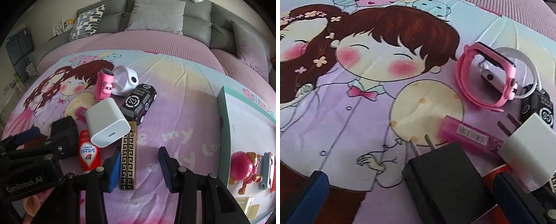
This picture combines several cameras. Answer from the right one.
- the printed bedsheet at (290, 121) z-depth: 13 cm.
- Euclidean distance the pink case at (468, 134) to the printed bedsheet at (290, 121): 14 cm.
- the spot at (523, 223)/the pink case at (468, 134) farther from lens: The pink case at (468, 134).
- farther from camera (the spot at (503, 196) vs the spot at (478, 160)): The spot at (478, 160).
- the spot at (534, 34) z distance from camera: 28 cm.
- range to the spot at (332, 33): 19 cm.
- distance camera to the spot at (342, 62): 17 cm.
- point-to-point distance the spot at (490, 186)–the spot at (342, 62): 16 cm.
